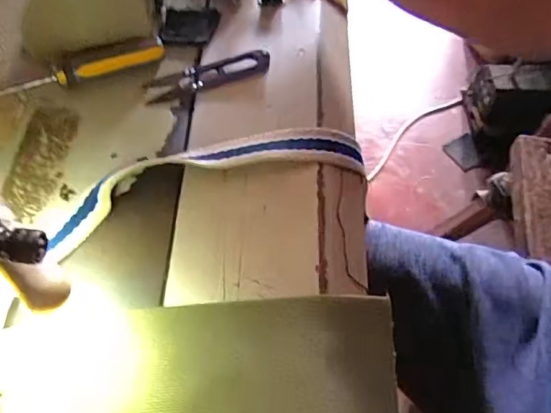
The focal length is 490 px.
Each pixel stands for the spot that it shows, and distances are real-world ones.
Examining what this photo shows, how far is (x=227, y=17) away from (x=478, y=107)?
1078 mm

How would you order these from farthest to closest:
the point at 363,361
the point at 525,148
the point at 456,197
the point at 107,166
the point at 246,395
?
1. the point at 456,197
2. the point at 525,148
3. the point at 107,166
4. the point at 363,361
5. the point at 246,395

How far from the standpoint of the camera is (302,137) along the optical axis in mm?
350

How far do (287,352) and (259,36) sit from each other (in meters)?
0.27

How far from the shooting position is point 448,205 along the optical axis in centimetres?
128.9

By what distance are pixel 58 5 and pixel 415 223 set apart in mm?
1048

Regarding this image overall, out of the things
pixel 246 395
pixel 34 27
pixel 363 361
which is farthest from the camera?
pixel 34 27

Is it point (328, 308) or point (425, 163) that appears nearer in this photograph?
point (328, 308)

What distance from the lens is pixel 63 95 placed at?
0.36m

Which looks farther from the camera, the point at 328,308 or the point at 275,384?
the point at 328,308

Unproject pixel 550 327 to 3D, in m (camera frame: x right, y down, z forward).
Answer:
(0.223, 0.099, 0.441)

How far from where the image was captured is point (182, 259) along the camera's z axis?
0.29 m

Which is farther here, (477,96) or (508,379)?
(477,96)

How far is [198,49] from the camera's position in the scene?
39.5 cm

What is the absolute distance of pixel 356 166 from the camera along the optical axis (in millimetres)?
368

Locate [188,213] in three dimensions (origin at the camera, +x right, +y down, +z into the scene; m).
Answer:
(-0.056, 0.005, 0.307)

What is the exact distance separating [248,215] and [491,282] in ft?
0.90

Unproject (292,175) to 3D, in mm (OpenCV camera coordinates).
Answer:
(10, -21, 334)

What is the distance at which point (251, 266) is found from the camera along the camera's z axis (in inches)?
11.85

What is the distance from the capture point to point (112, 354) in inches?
10.57

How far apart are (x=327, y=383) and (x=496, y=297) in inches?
10.36

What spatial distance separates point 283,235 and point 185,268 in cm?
6.7

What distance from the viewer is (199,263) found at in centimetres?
29.3
